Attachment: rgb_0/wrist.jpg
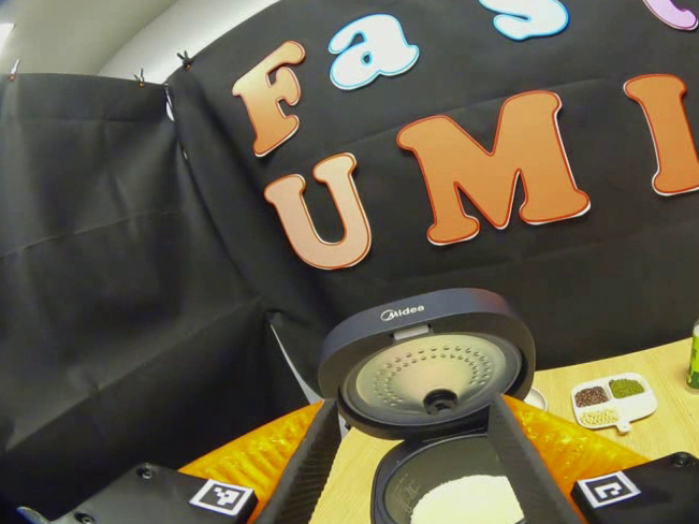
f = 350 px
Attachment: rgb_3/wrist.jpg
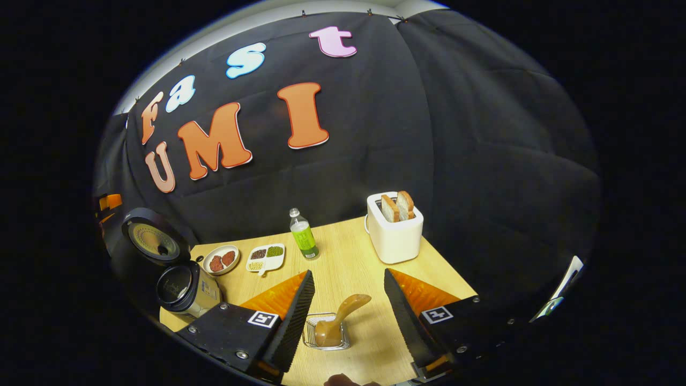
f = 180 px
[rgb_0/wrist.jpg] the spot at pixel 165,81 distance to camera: 105 centimetres
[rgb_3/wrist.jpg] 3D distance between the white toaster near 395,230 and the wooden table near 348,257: 22 centimetres
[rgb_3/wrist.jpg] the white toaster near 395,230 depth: 41 centimetres
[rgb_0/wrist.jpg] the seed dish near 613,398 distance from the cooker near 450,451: 36 centimetres
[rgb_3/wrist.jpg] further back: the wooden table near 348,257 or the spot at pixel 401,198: the wooden table near 348,257
